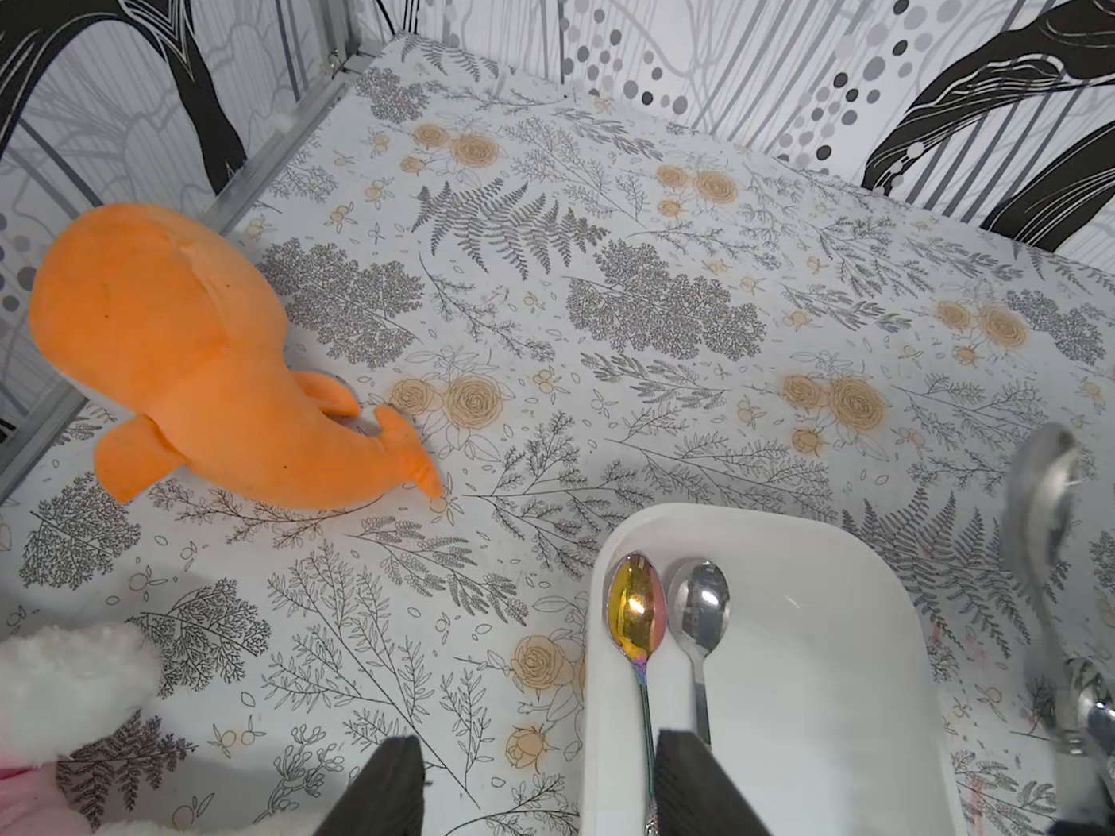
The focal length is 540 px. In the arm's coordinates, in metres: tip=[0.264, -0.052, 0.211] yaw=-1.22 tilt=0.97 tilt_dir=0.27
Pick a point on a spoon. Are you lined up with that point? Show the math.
Spoon: at (700, 590)
Where the gripper would land, going straight down: (485, 758)
Gap right in the image ≈ 0.115 m
Gap up in the image ≈ 0.077 m
Image right, in the arm's axes = (cos(yaw), sin(yaw)) = (cos(-1.22), sin(-1.22)) = (0.344, -0.939)
Image up, in the arm's axes = (-sin(yaw), cos(yaw)) = (0.939, 0.344)
Move = gap right × image right + gap up × image up = 0.115 × (0.344, -0.939) + 0.077 × (0.939, 0.344) = (0.112, -0.081) m
Goal = tip + move = (0.264, -0.052) + (0.112, -0.081) = (0.376, -0.133) m
Distance to move = √(0.112² + (-0.081)²) = 0.138 m
Lined up (within 0.02 m)? 0.138 ≥ 0.02, so no
